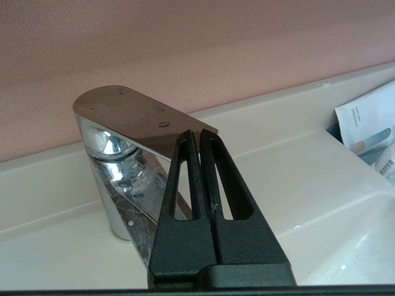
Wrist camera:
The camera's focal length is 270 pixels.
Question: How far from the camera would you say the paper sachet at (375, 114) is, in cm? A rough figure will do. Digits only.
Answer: 42

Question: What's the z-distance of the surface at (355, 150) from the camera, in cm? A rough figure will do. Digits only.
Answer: 43

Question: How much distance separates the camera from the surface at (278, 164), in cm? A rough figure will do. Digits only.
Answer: 37

